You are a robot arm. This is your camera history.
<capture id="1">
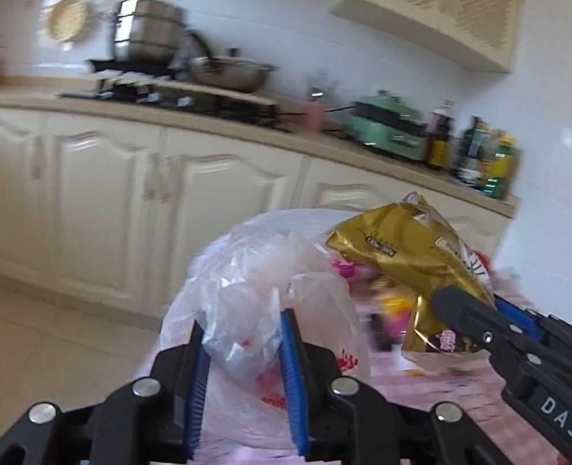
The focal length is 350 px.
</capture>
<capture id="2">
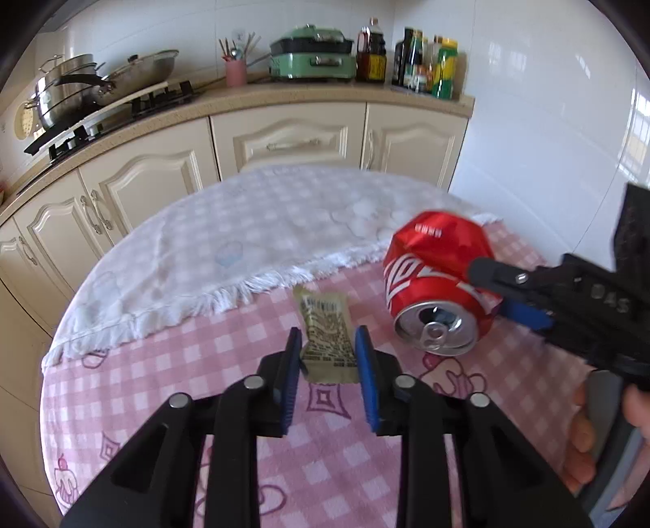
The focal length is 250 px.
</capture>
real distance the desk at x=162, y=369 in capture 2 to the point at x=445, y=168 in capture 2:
984 mm.
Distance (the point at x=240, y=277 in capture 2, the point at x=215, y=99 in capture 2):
519 mm.
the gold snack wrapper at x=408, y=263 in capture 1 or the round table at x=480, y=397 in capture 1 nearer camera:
The gold snack wrapper.
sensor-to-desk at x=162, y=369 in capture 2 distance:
134 mm.
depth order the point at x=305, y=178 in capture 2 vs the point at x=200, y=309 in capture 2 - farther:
The point at x=305, y=178 in capture 2.
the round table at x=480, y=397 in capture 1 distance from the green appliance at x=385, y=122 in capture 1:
970 mm.
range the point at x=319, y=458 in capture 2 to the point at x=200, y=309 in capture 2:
131 mm.
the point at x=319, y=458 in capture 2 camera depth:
108 mm.
